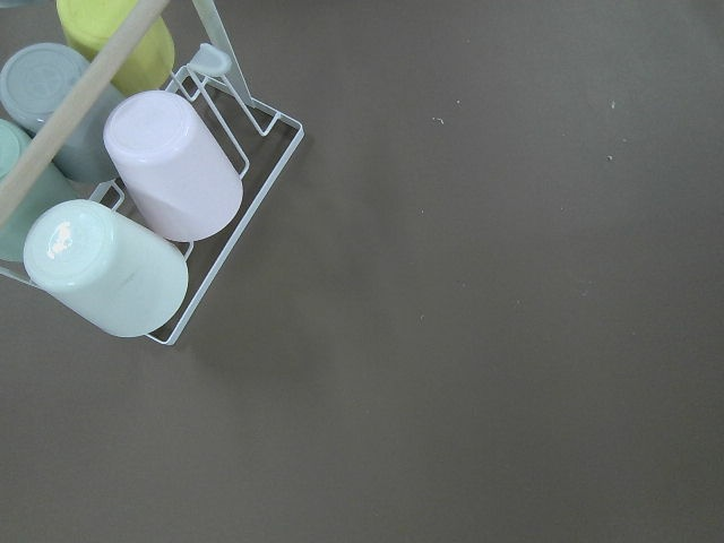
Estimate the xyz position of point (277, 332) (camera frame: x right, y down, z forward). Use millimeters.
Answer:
(-72, 49, 447)

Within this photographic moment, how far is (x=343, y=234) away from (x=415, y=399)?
0.509 feet

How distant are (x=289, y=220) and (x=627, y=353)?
31.2 centimetres

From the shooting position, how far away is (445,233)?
467 millimetres

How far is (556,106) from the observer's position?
19.55 inches

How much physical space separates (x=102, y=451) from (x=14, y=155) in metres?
0.241

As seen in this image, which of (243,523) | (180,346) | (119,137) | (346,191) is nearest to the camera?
(119,137)

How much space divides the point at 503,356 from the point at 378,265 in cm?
13.2

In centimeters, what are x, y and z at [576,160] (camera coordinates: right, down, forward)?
(19.7, -10.5, 48.4)

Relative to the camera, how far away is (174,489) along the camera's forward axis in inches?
16.46

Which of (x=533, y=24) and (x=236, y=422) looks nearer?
(x=236, y=422)

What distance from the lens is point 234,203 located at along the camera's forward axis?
381 mm

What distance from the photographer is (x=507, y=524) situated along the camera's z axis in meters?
0.412

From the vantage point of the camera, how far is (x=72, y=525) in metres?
0.411

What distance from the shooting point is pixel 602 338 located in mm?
446

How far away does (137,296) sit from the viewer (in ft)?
1.083

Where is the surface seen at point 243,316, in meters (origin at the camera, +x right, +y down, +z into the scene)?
(-0.102, 0.036, 0.450)

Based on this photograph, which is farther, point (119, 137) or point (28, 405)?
point (28, 405)

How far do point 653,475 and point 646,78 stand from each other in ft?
1.186

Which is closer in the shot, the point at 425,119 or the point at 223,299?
the point at 223,299

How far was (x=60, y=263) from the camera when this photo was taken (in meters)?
0.295

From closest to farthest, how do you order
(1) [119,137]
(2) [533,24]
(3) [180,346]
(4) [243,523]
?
(1) [119,137] < (4) [243,523] < (3) [180,346] < (2) [533,24]

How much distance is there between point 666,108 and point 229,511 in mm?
529
